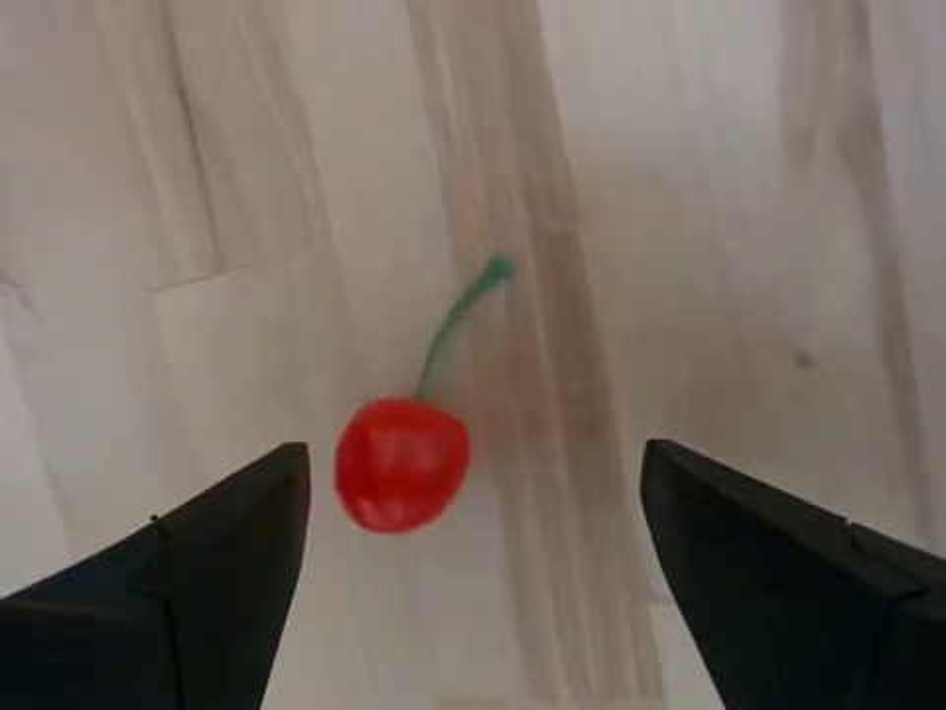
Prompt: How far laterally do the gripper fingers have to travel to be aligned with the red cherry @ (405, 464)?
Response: left: 1.2 centimetres

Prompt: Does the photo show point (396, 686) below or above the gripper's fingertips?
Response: below

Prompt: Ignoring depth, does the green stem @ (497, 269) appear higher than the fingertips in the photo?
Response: yes

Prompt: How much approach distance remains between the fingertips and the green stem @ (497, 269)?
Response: 2.1 centimetres

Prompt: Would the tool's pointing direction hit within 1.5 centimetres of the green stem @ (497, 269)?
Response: no

